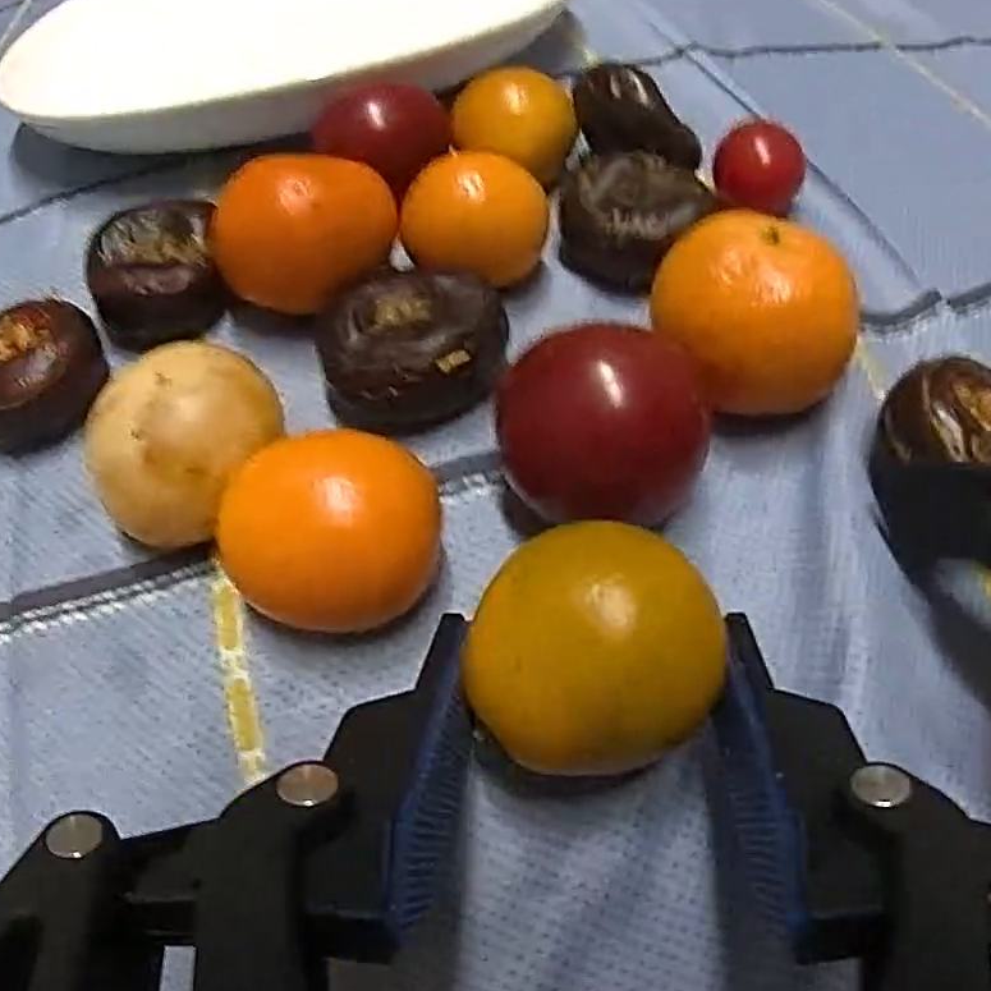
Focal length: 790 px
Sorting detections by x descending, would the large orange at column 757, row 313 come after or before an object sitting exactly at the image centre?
Before.
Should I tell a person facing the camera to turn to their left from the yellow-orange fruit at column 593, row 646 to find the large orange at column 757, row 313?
Yes.
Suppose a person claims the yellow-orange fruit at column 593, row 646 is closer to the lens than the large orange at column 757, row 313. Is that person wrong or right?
Right.
